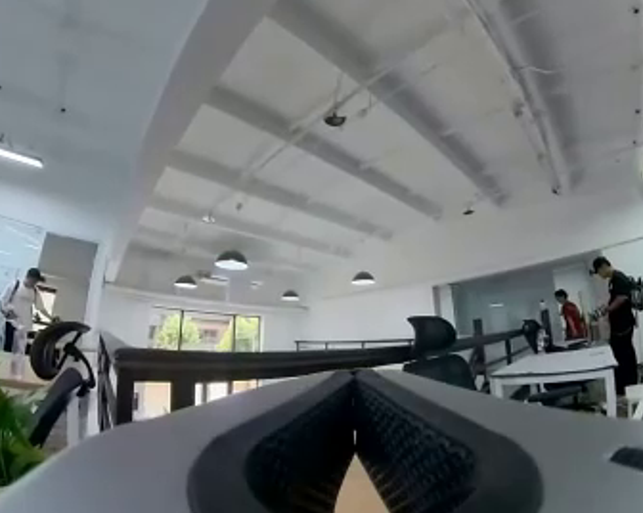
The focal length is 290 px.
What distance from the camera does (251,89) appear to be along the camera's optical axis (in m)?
3.087

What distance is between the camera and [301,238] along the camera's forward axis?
6687 millimetres

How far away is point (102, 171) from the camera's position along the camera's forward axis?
14.223 ft

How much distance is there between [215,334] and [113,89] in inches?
210.39

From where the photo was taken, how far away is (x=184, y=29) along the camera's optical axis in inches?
87.05

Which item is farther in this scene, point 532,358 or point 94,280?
point 94,280

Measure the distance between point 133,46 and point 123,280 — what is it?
5392 mm

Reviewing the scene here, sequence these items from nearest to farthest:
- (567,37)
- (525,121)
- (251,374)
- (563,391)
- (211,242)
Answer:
(251,374), (563,391), (567,37), (525,121), (211,242)

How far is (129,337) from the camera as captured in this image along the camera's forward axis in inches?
235.40

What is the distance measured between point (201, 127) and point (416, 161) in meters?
3.328

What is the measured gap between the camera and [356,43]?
2397 millimetres

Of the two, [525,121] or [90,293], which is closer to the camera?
[525,121]

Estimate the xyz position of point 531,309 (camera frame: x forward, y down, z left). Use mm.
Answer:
(4669, 1081, -3952)

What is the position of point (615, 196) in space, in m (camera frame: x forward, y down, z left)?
(3.582, -0.983, -5.212)

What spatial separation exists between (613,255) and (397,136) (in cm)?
437.0

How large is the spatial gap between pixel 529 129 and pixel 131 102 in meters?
5.124

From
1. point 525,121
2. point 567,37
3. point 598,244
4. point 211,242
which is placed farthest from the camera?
point 211,242

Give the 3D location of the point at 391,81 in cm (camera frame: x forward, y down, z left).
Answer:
(281.1, -195.3, -75.1)

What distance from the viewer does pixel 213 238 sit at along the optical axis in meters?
6.560

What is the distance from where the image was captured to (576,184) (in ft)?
13.413

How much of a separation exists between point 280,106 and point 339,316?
16.232ft

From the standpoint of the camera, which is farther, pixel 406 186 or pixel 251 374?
pixel 406 186

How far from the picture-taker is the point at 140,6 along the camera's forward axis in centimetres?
192.0
